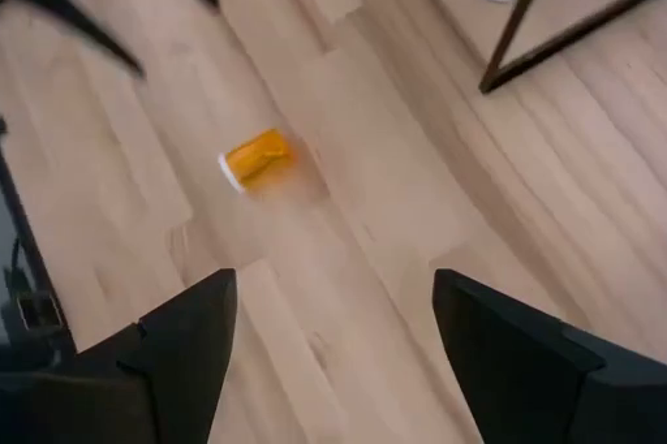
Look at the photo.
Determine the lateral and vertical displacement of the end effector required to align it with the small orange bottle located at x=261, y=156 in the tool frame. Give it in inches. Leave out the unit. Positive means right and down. -1.9, 1.6
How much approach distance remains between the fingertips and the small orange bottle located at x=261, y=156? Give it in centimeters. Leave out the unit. 31.7
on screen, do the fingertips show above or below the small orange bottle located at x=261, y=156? below
